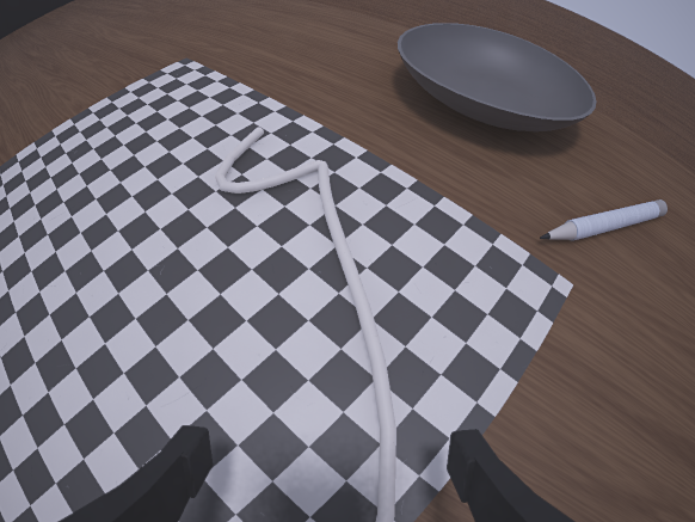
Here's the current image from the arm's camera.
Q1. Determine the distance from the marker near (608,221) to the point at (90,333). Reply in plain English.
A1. That's roughly 31.5 cm.

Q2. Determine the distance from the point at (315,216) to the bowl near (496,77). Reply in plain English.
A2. That's roughly 25.5 cm.

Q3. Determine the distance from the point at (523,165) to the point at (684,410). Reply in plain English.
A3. That's roughly 20.0 cm.

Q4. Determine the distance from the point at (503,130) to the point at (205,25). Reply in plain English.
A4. That's roughly 38.4 cm.

